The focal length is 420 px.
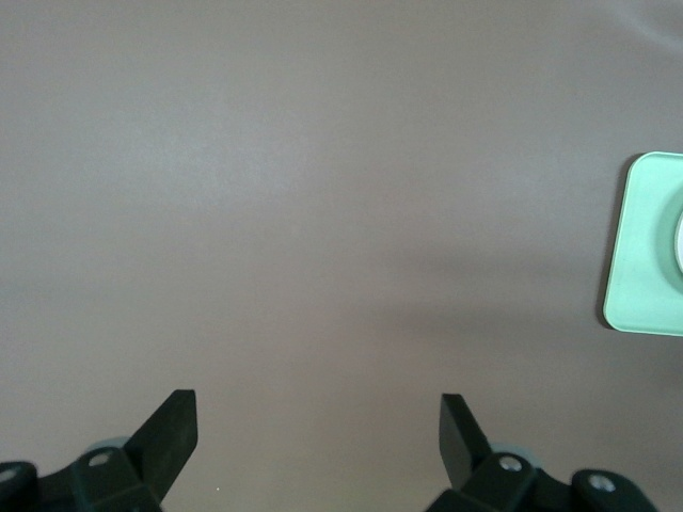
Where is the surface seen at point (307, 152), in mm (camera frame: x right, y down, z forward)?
(-52, -154, 587)

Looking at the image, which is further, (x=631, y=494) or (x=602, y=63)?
(x=602, y=63)

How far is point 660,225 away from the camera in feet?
1.982

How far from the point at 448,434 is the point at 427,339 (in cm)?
50.0

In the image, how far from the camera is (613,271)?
612 mm

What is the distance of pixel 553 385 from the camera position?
0.637 m

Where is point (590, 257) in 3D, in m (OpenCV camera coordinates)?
(0.366, -0.004, 0.612)

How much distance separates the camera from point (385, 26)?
1.859 ft

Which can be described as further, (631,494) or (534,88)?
(534,88)

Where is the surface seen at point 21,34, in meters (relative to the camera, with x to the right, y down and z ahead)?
(-0.440, -0.308, 0.561)

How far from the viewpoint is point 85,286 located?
60.7cm

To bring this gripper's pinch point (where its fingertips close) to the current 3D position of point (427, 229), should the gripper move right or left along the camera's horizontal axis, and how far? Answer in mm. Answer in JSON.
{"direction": "right", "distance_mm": 131}

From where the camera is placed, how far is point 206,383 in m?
0.629

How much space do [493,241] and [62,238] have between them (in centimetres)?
63.0

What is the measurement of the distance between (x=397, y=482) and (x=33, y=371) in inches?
23.14

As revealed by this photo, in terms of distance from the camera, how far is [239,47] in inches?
22.35

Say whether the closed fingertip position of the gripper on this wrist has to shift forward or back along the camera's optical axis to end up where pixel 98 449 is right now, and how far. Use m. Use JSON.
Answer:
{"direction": "back", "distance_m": 0.053}

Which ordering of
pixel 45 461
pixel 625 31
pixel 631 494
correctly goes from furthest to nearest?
pixel 45 461, pixel 625 31, pixel 631 494

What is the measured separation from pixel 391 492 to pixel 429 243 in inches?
15.81

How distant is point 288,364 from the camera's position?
0.627m

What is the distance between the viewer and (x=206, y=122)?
581mm

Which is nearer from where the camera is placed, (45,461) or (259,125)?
(259,125)

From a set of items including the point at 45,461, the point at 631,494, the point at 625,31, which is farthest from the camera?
the point at 45,461

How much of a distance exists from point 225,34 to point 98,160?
25.2cm

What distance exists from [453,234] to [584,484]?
0.525 m

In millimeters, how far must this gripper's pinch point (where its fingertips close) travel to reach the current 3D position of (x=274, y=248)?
456

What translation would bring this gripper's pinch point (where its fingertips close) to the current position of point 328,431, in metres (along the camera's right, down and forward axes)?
(-0.016, 0.204, 0.478)
